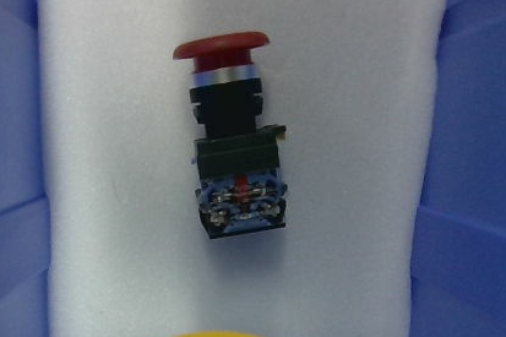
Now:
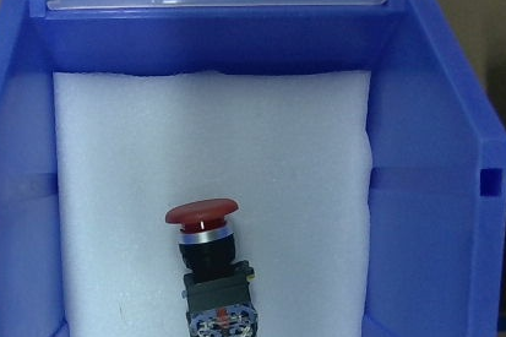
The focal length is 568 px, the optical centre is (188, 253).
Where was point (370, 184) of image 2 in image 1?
[441, 31]
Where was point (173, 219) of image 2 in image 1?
[183, 53]
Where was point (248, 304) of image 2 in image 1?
[275, 172]
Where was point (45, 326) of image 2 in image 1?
[13, 188]
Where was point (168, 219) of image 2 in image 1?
[176, 54]
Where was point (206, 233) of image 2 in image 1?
[225, 70]
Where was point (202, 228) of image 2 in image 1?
[220, 64]
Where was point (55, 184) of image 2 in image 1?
[34, 13]
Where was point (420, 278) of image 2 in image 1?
out of view
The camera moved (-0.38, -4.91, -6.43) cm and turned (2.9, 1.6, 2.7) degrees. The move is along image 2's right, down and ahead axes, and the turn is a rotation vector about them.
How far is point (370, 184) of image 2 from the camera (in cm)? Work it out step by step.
Match in image 1: (441, 31)
Lens distortion: small
With the camera's turn undone = (441, 31) rotated by (-2.9, -1.6, -2.7) degrees = (408, 55)
Disparity in y = 55 − 184 = -129 px
Pixels from centre = 55 − 253 = -198 px
Depth = (focal length × move down − pixels from centre × move ahead) / disparity = (568 × (-4.91) − (-198) × (-6.43)) / (-129) = (-2788.88 − 1273.14) / (-129) = -4062.02 / (-129) = 31.5 cm
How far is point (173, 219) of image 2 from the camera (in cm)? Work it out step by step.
Match in image 1: (183, 53)
Lens distortion: small
With the camera's turn undone = (183, 53) rotated by (-2.9, -1.6, -2.7) degrees = (159, 85)
Disparity in y = 85 − 219 = -134 px
Pixels from centre = 85 − 253 = -168 px
Depth = (focal length × move down − pixels from centre × move ahead) / disparity = (568 × (-4.91) − (-168) × (-6.43)) / (-134) = (-2788.88 − 1080.24) / (-134) = -3869.12 / (-134) = 28.9 cm
